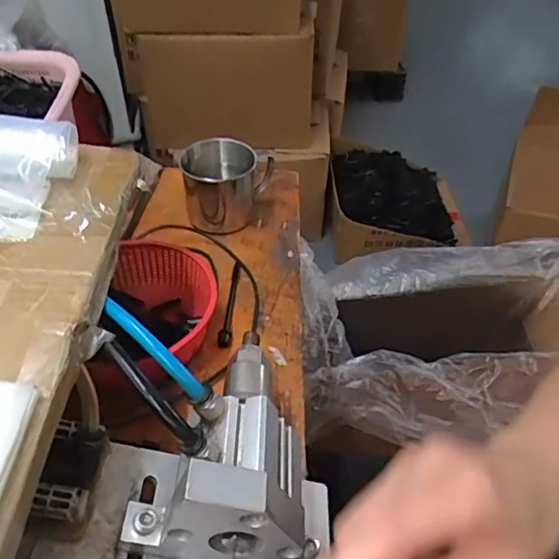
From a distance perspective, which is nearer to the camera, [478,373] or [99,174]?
[99,174]

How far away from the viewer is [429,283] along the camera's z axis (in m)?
0.939

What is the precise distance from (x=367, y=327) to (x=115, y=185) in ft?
2.279

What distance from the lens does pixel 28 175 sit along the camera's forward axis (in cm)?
31.6

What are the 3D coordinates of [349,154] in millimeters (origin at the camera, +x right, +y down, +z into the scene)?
(234, -419, 1798)

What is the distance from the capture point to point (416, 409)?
2.358 ft

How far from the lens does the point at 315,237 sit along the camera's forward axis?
67.35 inches

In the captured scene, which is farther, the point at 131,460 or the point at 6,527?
the point at 131,460

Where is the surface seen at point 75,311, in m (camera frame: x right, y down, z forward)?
(-0.100, 0.016, 0.263)

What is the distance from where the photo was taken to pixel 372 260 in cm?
97.0

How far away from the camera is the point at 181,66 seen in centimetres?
134.5

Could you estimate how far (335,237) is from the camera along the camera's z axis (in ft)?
5.205

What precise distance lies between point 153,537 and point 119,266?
25.9 cm

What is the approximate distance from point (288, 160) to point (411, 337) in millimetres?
681

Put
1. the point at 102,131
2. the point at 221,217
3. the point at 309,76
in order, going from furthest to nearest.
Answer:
the point at 102,131
the point at 309,76
the point at 221,217

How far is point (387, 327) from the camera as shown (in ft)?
3.188

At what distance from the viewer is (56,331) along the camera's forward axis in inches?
9.89

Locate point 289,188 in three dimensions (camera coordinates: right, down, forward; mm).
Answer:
(11, -100, 590)

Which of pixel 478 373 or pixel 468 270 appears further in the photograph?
pixel 468 270

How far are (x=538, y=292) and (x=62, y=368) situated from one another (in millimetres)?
930

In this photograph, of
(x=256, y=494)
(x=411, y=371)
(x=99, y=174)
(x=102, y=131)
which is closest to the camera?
(x=256, y=494)

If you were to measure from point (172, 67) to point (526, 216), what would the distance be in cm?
94.0

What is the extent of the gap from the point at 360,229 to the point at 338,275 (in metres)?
0.639
